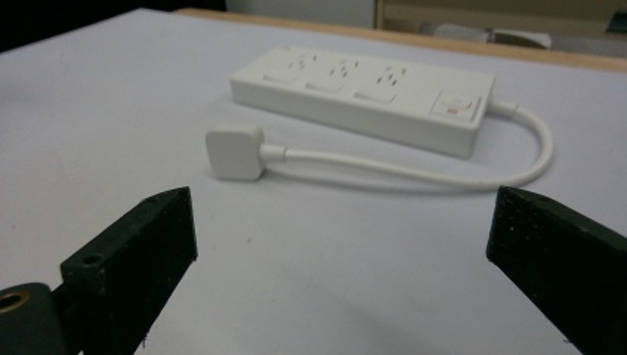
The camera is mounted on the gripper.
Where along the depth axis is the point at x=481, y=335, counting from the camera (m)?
Around 0.135 m.

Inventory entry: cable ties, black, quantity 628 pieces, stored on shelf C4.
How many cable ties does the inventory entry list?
628 pieces

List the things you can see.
Power strip, cord, plug, white table, black gripper fingers

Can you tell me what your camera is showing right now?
A white power strip with its short cord and plug lies on a white tabletop, between two black gripper fingers.

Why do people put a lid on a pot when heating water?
The lid keeps heat in, so the water boils sooner.

